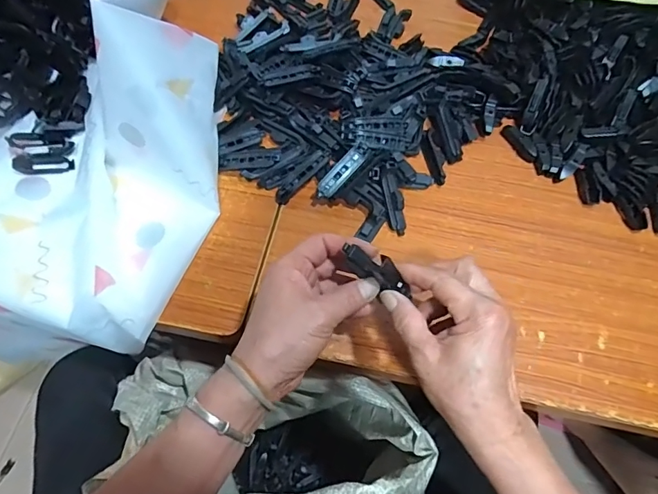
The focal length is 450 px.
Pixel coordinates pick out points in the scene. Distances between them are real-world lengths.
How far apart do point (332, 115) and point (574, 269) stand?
0.313 m

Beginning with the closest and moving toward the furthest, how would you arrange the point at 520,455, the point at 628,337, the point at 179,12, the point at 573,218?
the point at 520,455 → the point at 628,337 → the point at 573,218 → the point at 179,12

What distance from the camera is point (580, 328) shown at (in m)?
0.432

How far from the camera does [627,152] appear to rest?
50.1 cm

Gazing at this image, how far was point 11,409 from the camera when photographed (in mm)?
922

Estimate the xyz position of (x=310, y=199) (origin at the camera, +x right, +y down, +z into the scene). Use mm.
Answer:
(-20, -52, 491)

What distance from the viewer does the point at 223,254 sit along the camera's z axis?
0.458 meters

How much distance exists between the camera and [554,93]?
537 millimetres

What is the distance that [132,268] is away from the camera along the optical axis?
0.440 meters

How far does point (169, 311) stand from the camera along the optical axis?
428 millimetres

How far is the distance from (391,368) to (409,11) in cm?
48.8

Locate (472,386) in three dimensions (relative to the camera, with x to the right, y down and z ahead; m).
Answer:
(0.093, 0.090, 0.290)

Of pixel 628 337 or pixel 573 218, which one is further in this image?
pixel 573 218

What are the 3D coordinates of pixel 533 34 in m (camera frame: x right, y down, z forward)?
(0.260, -0.270, 0.567)

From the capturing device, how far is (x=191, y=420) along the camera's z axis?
299 millimetres

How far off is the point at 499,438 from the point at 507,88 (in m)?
0.384

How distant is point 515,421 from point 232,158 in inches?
14.44

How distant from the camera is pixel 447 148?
1.683ft

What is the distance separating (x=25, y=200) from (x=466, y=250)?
0.465 metres

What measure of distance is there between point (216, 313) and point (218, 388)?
131 millimetres

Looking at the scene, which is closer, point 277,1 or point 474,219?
point 474,219

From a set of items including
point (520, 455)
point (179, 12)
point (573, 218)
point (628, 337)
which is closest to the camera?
point (520, 455)

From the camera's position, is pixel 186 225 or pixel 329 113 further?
pixel 329 113
